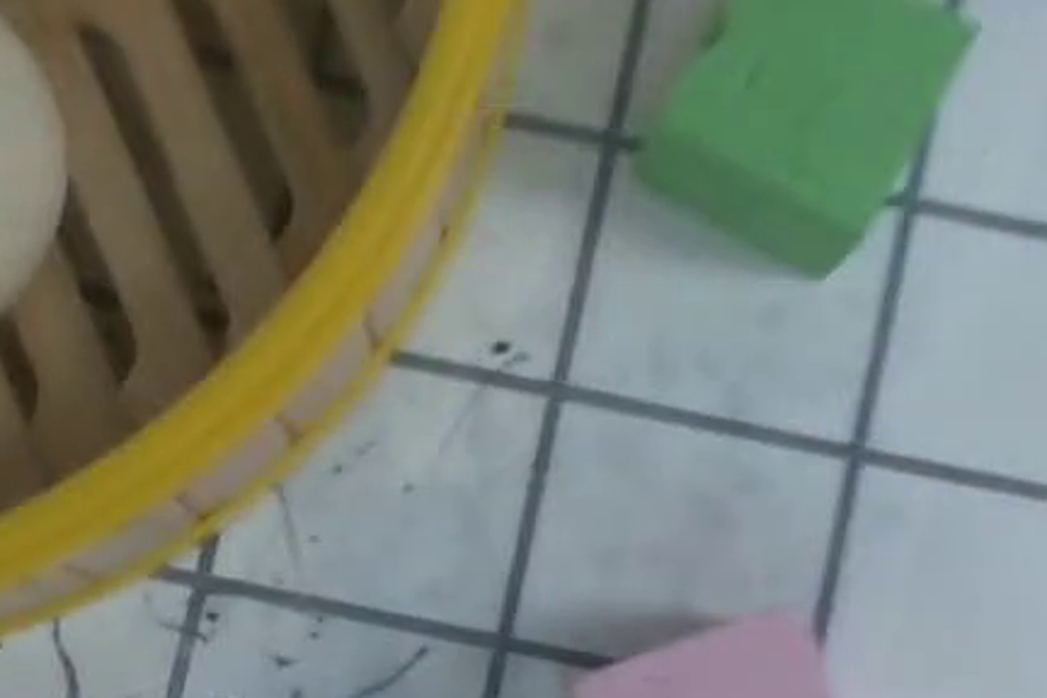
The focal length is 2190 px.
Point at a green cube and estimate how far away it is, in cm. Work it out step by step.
Location: (810, 93)
Opposite edges: (706, 49), (911, 159)
Span in pixels = √((911 − 706)² + (159 − 49)²) = 233 px
True span ≈ 3.3 cm
Distance from the camera = focal length × true span / span in pixels = 2190 × 3.3 / 233 = 31.0 cm
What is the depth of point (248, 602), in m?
0.343
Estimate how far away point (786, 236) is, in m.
0.332
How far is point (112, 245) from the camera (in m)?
0.317
